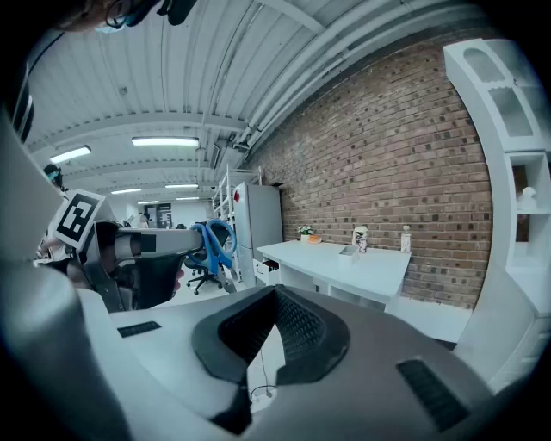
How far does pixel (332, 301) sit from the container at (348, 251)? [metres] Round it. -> Approximately 0.8m.
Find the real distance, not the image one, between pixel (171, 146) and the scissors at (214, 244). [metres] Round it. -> Approximately 3.7m.
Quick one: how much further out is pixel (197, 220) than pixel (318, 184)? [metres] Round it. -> Pixel (197, 220) is farther by 3.1m.
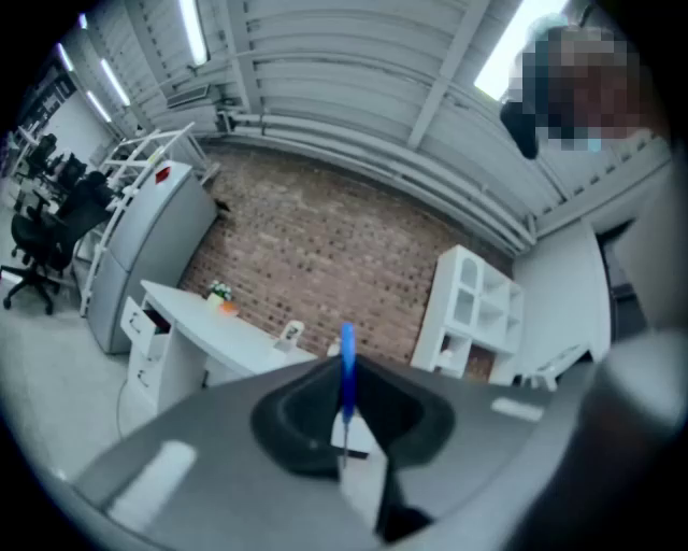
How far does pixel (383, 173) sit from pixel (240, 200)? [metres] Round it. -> Approximately 1.5m.
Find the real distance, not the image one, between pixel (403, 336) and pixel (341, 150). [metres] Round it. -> Approximately 1.8m.
